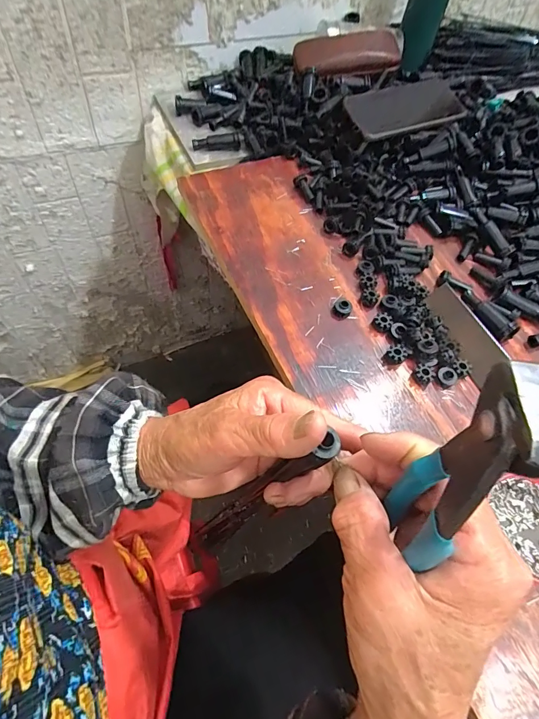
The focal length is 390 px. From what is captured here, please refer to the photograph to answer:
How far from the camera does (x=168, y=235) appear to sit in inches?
29.14

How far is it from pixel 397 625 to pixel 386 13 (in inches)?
35.19

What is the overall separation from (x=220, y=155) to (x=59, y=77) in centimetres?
26.1

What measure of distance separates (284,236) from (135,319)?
28.68 inches

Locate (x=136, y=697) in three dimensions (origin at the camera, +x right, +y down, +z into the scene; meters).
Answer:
(-0.100, 0.255, 0.296)

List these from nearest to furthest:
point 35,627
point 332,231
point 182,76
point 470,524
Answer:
1. point 470,524
2. point 35,627
3. point 332,231
4. point 182,76

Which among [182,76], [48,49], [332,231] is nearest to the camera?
[332,231]

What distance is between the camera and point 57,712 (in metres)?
0.214

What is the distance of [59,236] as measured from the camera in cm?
77.6

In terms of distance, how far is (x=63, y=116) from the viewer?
0.609 m

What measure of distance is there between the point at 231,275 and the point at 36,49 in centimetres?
43.5

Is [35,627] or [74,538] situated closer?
[35,627]

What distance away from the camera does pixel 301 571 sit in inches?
18.29

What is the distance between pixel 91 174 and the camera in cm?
70.2

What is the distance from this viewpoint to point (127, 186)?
0.745 metres

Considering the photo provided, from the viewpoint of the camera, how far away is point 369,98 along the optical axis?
0.550 meters

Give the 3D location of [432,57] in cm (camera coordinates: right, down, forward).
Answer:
(27.5, -50.9, 66.1)

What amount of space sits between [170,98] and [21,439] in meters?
0.625

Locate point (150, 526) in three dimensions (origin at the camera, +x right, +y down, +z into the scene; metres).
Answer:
(-0.140, 0.196, 0.461)

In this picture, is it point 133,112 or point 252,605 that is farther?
point 133,112

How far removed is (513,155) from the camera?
52.2 centimetres

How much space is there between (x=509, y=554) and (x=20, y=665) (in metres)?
0.235

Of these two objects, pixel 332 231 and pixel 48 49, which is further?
pixel 48 49
